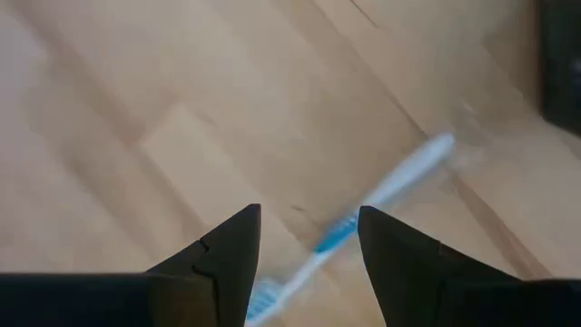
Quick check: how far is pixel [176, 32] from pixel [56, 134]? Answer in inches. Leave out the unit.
4.4

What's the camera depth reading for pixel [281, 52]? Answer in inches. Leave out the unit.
6.3

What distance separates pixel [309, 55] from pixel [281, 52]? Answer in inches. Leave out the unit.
0.6

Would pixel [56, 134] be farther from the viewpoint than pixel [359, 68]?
Yes

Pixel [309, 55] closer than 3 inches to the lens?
No

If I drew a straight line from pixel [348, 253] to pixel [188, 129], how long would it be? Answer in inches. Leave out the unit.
4.8

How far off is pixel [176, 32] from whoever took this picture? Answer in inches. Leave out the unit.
6.7

